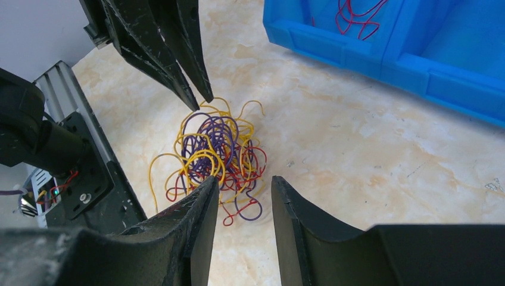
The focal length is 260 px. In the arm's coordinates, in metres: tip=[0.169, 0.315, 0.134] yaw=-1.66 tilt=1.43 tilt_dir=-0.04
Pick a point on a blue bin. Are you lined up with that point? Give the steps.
Blue bin: at (432, 53)
Where the gripper would land, going straight down: (288, 229)
Gap right in the picture: about 0.177 m
Gap up in the picture: about 0.170 m
Picture right, in the arm's axes = (cos(yaw), sin(yaw)) = (cos(-1.66), sin(-1.66)) = (-0.089, -0.996)
Picture up, in the arm's axes = (-sin(yaw), cos(yaw)) = (0.996, -0.089)
Move = gap right * picture right + gap up * picture up = 0.177 * (-0.089, -0.996) + 0.170 * (0.996, -0.089) = (0.154, -0.191) m
Target = tip + move = (0.169, 0.315) + (0.154, -0.191) = (0.323, 0.124) m
Length of the move = sqrt(0.154^2 + (-0.191)^2) = 0.245 m
Lined up (within 0.02 m)? 0.245 >= 0.02, so no
